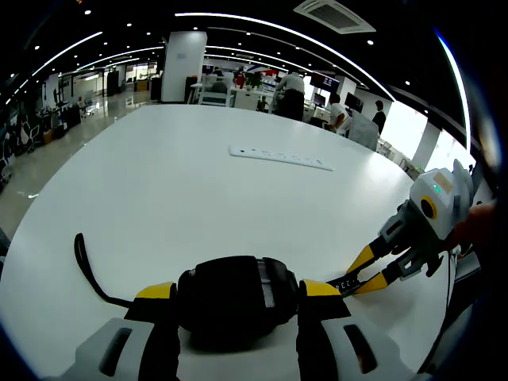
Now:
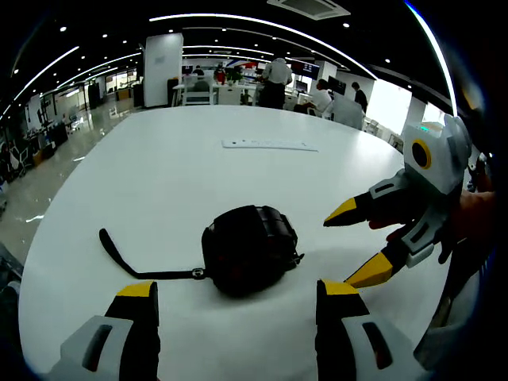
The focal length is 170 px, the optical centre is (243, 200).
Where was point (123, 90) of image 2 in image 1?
[142, 81]
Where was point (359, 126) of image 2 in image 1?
[372, 147]
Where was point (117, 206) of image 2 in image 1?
[100, 209]
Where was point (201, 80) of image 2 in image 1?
[219, 81]
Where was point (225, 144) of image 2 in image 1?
[232, 151]
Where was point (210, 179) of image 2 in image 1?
[207, 192]
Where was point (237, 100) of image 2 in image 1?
[254, 106]
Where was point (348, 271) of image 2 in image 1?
hidden
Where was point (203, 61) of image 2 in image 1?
[224, 63]
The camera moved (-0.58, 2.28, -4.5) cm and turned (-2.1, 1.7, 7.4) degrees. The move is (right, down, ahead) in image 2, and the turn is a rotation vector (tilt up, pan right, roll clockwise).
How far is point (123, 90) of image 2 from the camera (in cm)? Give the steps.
Same point in image 1: (142, 81)
Lens distortion: too large to triangulate
Estimated depth ≈ 369.7 cm
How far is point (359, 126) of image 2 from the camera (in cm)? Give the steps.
Same point in image 1: (372, 147)
Lens distortion: too large to triangulate
Estimated depth ≈ 129.1 cm
